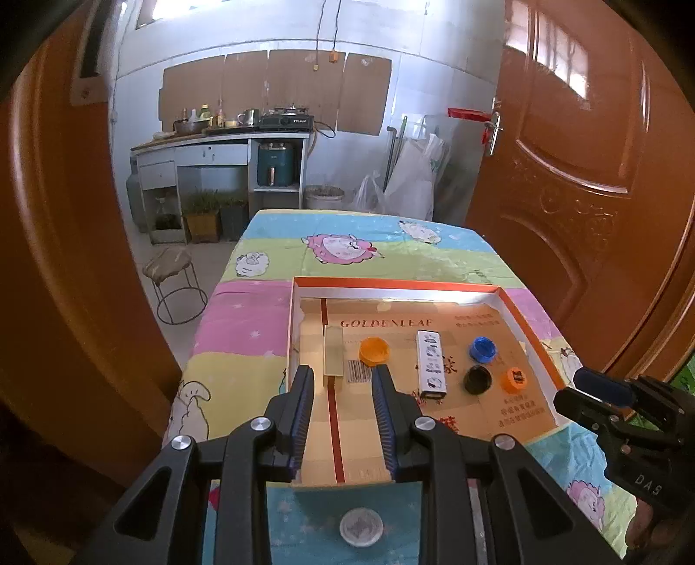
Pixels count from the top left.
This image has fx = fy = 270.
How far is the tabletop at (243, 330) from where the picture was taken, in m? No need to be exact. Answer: 0.28 m.
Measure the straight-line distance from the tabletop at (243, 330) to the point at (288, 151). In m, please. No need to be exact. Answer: 1.51 m.
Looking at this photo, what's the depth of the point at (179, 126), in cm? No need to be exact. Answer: 118 cm.
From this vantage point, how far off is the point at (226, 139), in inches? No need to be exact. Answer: 47 in.
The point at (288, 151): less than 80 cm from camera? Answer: No.
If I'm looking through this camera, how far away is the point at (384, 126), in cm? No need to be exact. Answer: 168 cm.
